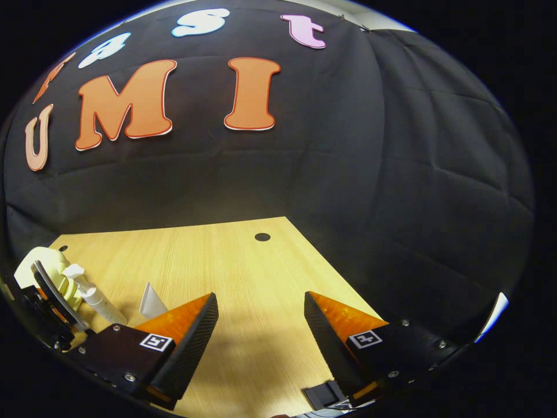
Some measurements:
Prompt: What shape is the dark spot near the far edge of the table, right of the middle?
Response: It is round, looking like an oval from this angle.

Prompt: what is distance of the point at (246, 348) to the camera
Response: Around 24 cm

Prompt: From where the camera sits, does the spot located at (151, 302) lie nearer than the point at (241, 269)? Write 1 for yes and 0 for no.
Response: 1

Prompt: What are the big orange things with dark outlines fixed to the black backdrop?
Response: Cut-out letters

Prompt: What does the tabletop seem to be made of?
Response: Light wood or wood laminate

Prompt: Say the depth of the point at (118, 237).
Response: Around 50 cm

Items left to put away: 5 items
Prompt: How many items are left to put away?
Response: There are 5 items left to put away.

